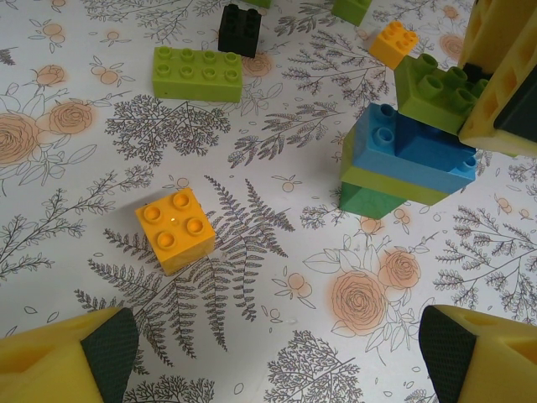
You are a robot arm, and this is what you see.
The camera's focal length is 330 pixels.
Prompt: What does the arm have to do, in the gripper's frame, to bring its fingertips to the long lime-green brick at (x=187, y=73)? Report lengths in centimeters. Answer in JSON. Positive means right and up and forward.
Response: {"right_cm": -6.2, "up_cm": 5.3, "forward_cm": 17.8}

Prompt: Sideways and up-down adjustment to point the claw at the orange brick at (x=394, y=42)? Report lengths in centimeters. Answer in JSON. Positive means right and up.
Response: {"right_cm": 10.9, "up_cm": 7.4}

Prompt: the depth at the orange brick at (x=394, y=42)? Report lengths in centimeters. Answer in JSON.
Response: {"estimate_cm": 29.4}

